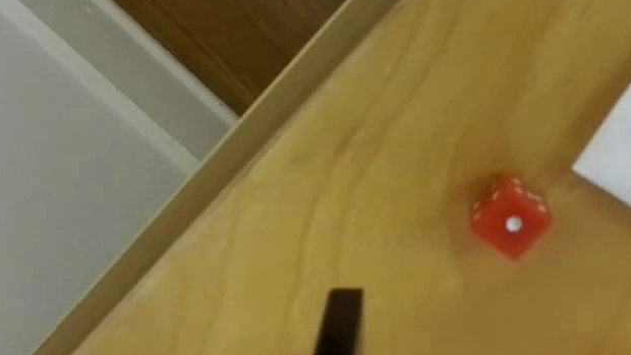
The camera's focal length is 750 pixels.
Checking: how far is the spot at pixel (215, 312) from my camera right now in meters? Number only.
0.216
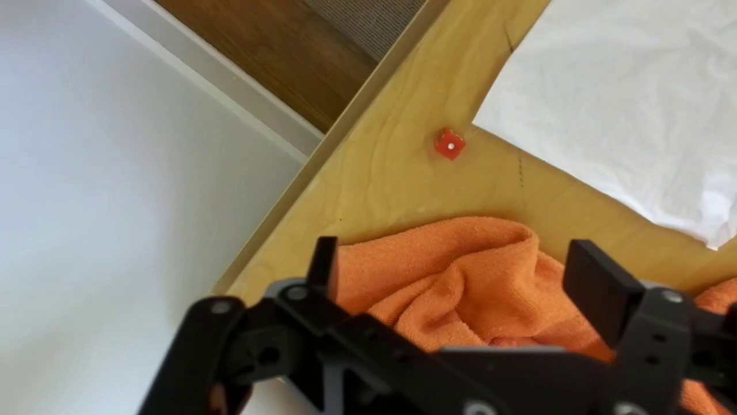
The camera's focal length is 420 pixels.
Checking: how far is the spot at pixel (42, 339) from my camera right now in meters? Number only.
0.489
